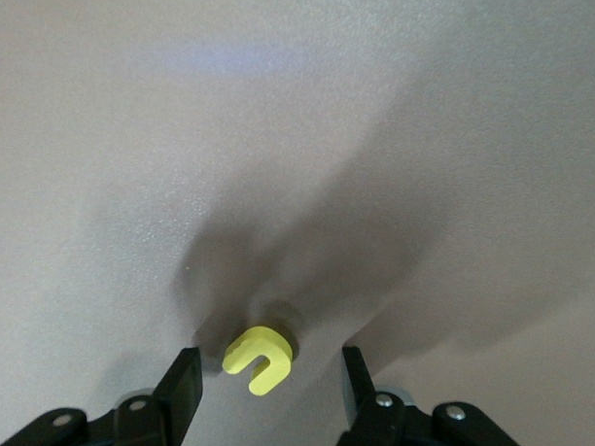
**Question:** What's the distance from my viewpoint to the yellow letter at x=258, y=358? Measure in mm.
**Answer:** 157mm.

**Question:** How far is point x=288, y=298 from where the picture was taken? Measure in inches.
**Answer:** Close to 6in.

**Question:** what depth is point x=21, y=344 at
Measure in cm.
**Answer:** It's 16cm away.

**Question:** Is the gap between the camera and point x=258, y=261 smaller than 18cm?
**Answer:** yep

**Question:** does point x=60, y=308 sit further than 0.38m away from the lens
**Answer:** nope

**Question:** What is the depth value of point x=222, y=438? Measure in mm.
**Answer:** It's about 173mm away.

